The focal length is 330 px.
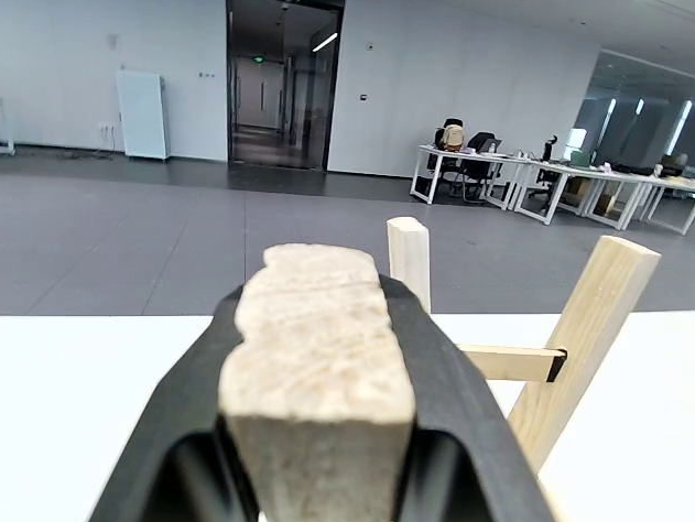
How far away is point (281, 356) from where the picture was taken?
0.063m

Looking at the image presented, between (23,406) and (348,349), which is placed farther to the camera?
(23,406)

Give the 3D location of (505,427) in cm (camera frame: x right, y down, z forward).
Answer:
(2.4, 2.5, 5.0)

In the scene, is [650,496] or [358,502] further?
[650,496]

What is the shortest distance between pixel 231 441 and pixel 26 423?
14.93 inches

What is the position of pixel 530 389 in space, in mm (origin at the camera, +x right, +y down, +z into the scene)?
(130, 91, 236)

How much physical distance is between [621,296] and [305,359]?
0.662 ft

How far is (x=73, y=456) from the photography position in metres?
0.273

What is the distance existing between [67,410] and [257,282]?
37.2cm

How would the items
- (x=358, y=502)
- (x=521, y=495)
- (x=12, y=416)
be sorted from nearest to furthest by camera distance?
(x=521, y=495), (x=358, y=502), (x=12, y=416)

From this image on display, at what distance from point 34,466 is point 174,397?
0.336 m

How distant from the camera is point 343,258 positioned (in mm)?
88

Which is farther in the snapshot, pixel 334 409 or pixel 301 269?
pixel 301 269

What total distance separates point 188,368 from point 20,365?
44.7 cm

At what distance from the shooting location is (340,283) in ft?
0.251

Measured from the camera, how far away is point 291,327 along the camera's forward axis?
6.7 centimetres

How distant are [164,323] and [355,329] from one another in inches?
18.64

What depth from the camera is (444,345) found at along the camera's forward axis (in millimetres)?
62

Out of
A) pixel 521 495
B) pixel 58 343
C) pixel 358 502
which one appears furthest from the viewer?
pixel 58 343

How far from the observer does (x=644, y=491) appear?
326 mm

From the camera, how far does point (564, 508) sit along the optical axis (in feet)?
0.984

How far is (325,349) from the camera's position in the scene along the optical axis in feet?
0.207

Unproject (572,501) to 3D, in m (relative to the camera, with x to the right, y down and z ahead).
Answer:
(0.210, 0.225, 0.307)
